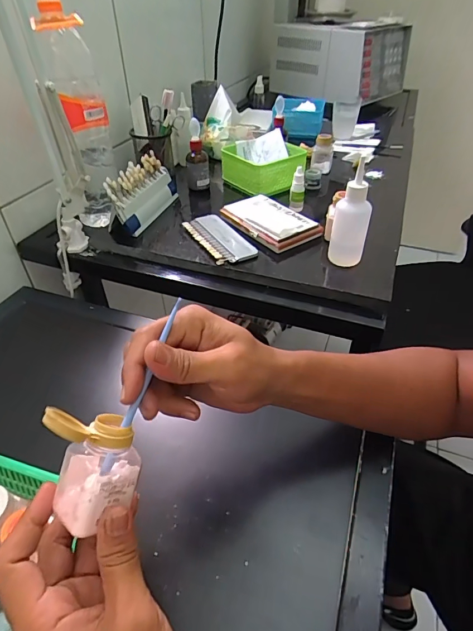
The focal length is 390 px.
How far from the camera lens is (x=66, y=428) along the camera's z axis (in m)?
0.229

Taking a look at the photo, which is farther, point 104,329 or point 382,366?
point 104,329

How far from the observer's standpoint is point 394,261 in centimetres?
58.1

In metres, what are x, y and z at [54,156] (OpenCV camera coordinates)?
(-0.276, -0.241, 0.583)

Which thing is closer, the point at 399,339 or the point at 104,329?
the point at 104,329

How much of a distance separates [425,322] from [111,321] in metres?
0.835

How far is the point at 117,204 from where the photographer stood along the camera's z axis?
0.614 metres

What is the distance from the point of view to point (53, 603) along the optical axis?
23.0cm

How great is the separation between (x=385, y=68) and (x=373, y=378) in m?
1.387

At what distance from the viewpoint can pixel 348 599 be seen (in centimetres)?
32.2

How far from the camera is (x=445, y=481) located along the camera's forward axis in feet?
1.785

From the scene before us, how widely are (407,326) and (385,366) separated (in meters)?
0.719

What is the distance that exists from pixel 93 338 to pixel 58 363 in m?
0.060

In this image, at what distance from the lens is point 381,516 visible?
14.52 inches

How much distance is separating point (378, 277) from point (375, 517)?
1.032ft

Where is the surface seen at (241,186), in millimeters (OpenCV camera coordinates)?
(11, -259, 776)

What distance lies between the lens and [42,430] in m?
0.545

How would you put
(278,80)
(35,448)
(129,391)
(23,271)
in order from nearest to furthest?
(129,391) → (35,448) → (23,271) → (278,80)

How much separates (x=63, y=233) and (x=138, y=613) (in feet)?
1.801

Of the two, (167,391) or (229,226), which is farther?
(229,226)

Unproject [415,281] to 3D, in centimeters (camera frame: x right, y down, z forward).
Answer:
(50.5, -9.7, 108.5)

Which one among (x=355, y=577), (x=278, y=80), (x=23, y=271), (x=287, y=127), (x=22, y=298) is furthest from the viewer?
(x=278, y=80)

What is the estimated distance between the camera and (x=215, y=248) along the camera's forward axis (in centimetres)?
60.3
